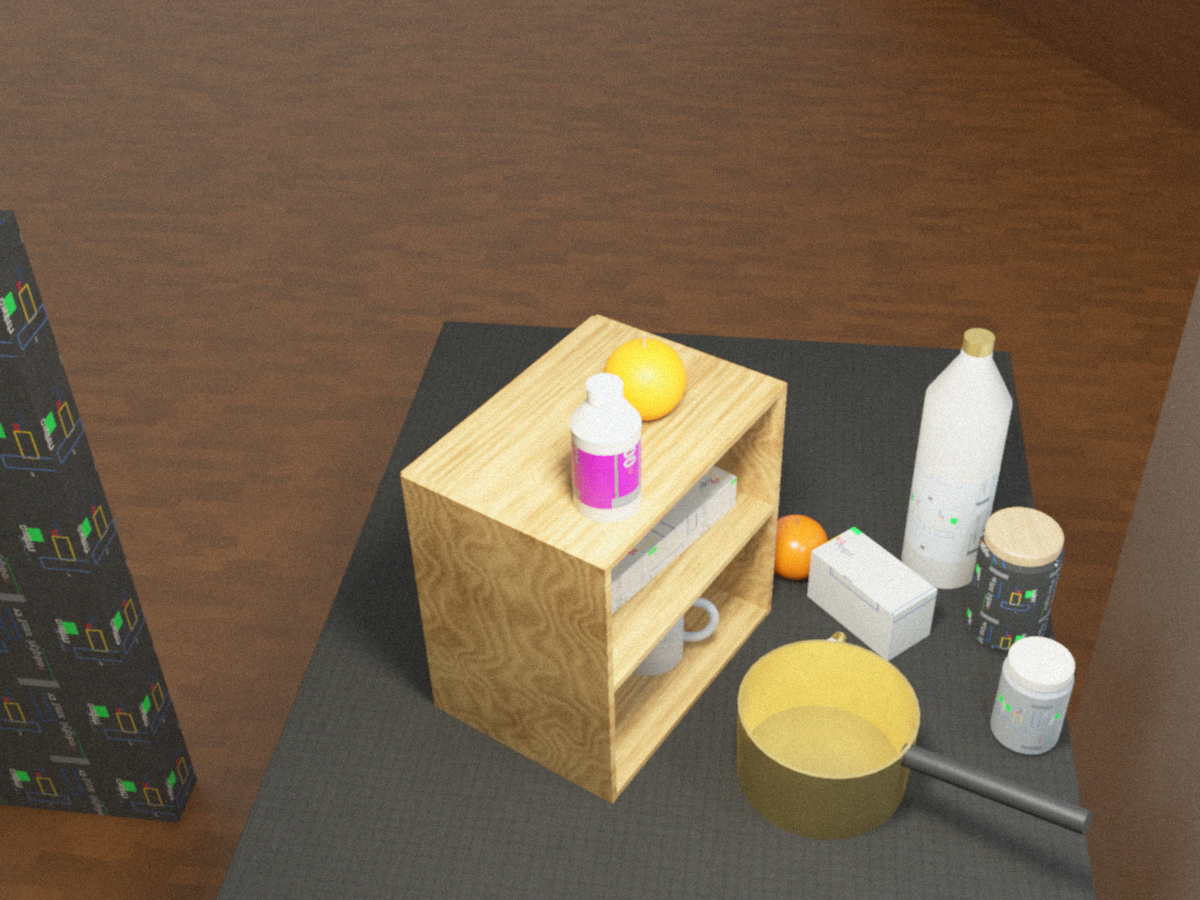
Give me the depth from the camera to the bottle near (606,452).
About 1.17 metres

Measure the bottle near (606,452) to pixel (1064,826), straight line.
About 0.50 metres

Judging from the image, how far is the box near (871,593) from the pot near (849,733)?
About 0.15 metres

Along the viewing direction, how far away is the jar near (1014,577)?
About 1.43 metres

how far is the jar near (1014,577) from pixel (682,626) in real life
About 0.34 metres

